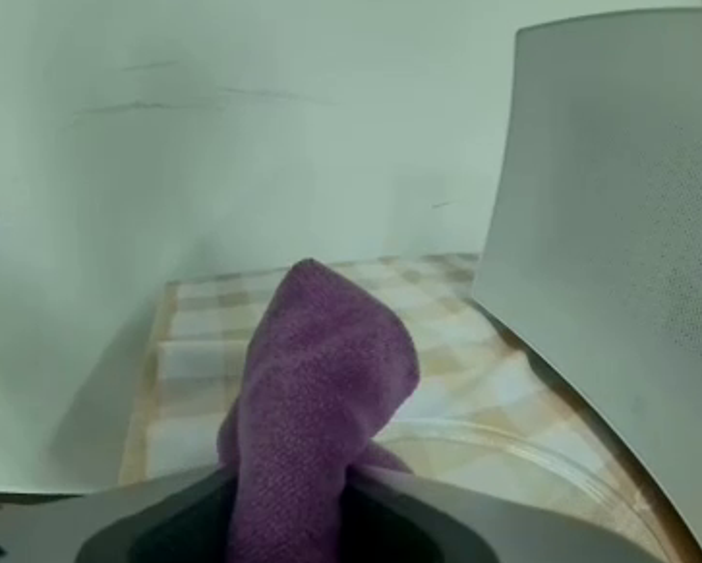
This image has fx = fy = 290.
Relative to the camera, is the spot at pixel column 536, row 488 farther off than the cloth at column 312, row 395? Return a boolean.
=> True
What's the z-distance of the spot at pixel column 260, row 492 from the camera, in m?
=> 0.068 m.
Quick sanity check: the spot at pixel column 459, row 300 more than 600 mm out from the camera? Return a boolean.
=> False
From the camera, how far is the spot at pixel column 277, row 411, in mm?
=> 84 mm.
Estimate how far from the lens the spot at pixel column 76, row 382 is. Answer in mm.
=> 389 mm.
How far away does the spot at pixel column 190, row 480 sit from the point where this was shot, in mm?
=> 67 mm.
